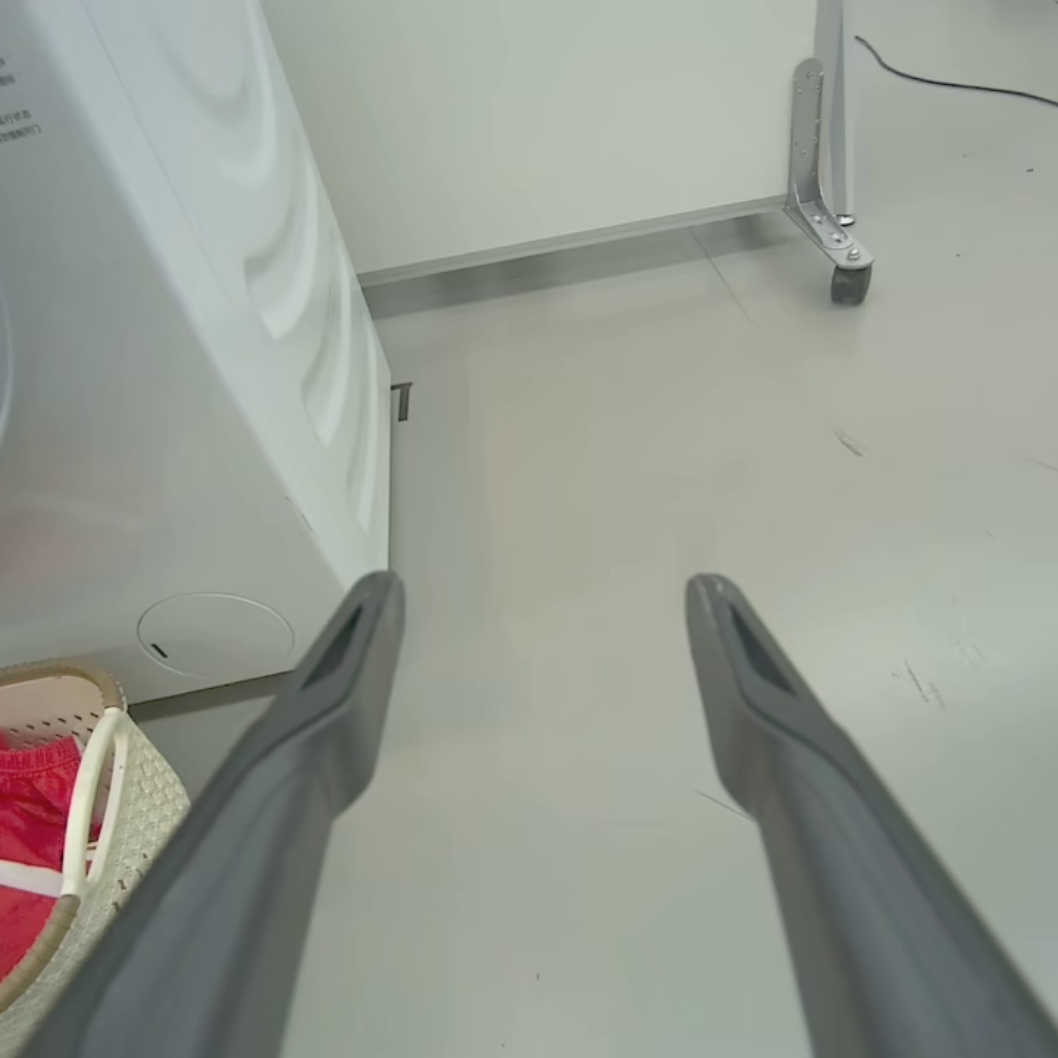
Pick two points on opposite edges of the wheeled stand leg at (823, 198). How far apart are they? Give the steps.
True size ≈ 27.2 cm
Opposite edges: (806, 60), (837, 302)
Apparent size = sqrt((837 - 806)^2 + (302 - 60)^2) = 244 px
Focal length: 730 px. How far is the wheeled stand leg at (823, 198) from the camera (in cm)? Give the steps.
Depth = focal length * true size / apparent size = 730 * 27.2 / 244 = 81.4 cm
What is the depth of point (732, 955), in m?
0.402
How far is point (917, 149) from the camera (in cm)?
111.6
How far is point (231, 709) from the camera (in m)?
0.578
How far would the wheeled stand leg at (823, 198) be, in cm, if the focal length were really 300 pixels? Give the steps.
Depth = focal length * true size / apparent size = 300 * 27.2 / 244 = 33.4 cm
